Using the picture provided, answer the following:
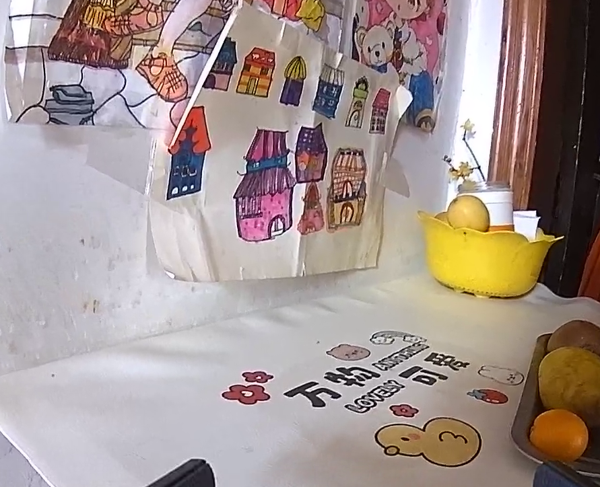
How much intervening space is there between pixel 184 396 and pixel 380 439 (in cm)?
13.0

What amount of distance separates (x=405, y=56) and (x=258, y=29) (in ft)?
0.980

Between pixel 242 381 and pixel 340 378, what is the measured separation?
0.243ft

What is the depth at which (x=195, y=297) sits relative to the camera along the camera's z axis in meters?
0.449

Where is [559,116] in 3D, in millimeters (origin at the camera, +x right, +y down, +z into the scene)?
(483, -267, 854)

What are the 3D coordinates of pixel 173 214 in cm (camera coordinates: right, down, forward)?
(-10.7, -2.7, 41.6)

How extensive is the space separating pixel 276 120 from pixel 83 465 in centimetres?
36.4

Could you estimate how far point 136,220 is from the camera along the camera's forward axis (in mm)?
394

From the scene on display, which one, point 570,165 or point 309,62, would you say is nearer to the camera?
point 309,62

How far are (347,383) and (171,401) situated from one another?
0.419 feet

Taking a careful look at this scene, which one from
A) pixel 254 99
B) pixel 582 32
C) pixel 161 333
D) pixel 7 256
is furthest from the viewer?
pixel 582 32

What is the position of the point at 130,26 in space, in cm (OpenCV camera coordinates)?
(-13.7, -17.5, 35.4)

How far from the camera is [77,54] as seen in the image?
0.325 meters

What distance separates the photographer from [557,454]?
9.18 inches

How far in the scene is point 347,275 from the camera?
2.088 feet

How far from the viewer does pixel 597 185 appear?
3.163 feet

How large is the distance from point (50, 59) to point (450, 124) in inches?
25.38

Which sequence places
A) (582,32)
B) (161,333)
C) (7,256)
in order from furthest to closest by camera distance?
(582,32)
(161,333)
(7,256)

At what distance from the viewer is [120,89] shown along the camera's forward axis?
0.362 meters

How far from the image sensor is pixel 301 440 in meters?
0.266

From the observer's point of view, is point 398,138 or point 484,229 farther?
point 398,138

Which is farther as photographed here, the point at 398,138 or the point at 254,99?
the point at 398,138

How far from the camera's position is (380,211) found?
673 millimetres
